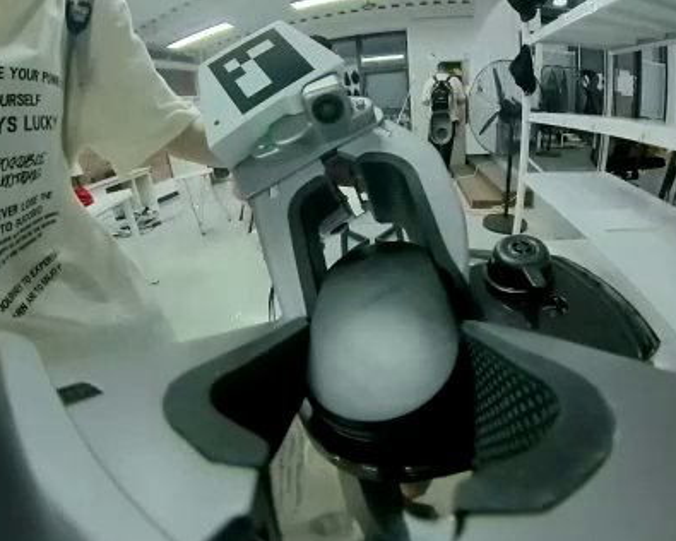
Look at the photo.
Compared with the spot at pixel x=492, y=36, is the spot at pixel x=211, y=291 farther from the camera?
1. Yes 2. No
2
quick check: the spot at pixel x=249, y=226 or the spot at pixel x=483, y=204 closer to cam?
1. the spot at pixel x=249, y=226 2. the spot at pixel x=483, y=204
2
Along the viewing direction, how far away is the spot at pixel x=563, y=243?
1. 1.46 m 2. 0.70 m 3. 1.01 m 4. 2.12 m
1
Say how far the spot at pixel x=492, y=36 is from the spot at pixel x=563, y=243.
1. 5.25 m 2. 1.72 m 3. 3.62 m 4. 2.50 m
3
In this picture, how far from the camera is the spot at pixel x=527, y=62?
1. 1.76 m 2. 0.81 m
2
